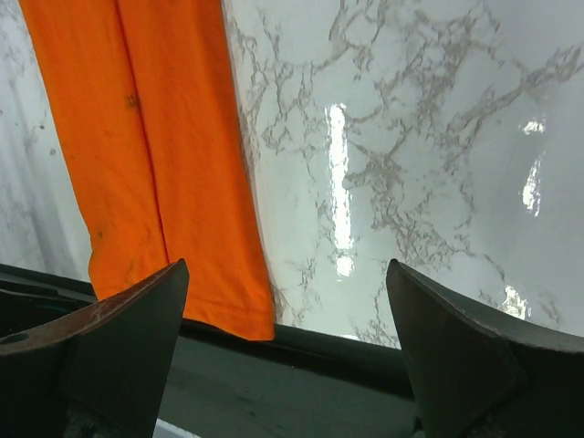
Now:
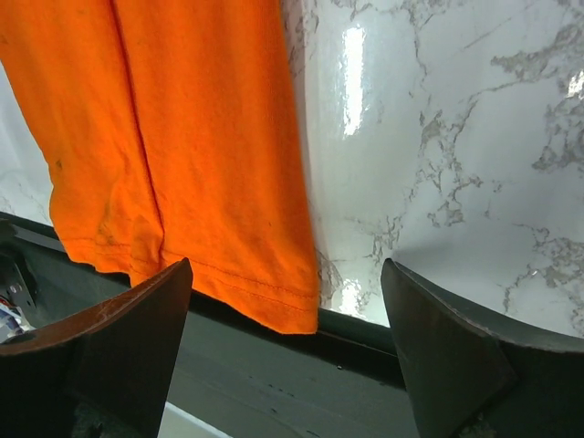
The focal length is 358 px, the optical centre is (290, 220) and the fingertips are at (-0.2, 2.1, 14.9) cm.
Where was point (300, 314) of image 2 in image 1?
[261, 326]
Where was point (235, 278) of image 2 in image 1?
[220, 306]
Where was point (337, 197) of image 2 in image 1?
[278, 249]
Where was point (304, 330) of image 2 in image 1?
[264, 337]
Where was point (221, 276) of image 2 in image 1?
[211, 306]
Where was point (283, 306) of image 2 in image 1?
[250, 321]
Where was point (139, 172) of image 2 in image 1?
[157, 238]
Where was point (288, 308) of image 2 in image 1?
[254, 323]
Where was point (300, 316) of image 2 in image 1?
[261, 327]
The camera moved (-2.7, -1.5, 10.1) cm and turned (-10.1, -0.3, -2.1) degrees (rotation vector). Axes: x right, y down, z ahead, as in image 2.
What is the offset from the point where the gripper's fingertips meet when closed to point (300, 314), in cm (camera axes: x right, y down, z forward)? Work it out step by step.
Same point in image 1: (261, 326)
Lens distortion: small
Corrected for the turn = (261, 326) rotated by (10.1, 0.3, 2.1) degrees = (261, 259)
Parallax in y = 259 - 314 = -55 px
Pixels from centre = 259 - 220 = 39 px
Depth = (focal length · move down - pixels from centre · move ahead) / parallax = (358 · (-1.5) - 39 · 10.1) / (-55) = (-537 - 393.9) / (-55) = -930.9 / (-55) = 16.9 cm
Right of the camera = (x - centre x) · depth / focal length = (300 - 290) · 16.9 / 358 = 0.5 cm
Down from the camera = (y - centre y) · depth / focal length = (314 - 220) · 16.9 / 358 = 4.4 cm
Offset = (right, down, depth) - fingertips = (0.5, 4.4, 16.9) - (-0.2, 2.1, 14.9) = (0.7, 2.3, 2.0) cm
Between the fingers? no
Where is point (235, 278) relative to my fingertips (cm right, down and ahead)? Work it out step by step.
Same point in image 1: (220, 306)
Lens distortion: small
Corrected for the turn = (220, 306) rotated by (10.1, 0.3, 2.1) degrees = (222, 239)
Parallax in y = 239 - 278 = -39 px
Pixels from centre = 239 - 220 = 19 px
Depth = (focal length · move down - pixels from centre · move ahead) / parallax = (358 · (-1.5) - 19 · 10.1) / (-39) = (-537 - 191.9) / (-39) = -728.9 / (-39) = 18.7 cm
Right of the camera = (x - centre x) · depth / focal length = (235 - 290) · 18.7 / 358 = -2.9 cm
Down from the camera = (y - centre y) · depth / focal length = (278 - 220) · 18.7 / 358 = 3.0 cm
Offset = (right, down, depth) - fingertips = (-2.9, 3.0, 18.7) - (-0.2, 2.1, 14.9) = (-2.7, 0.9, 3.8) cm
Between the fingers? no
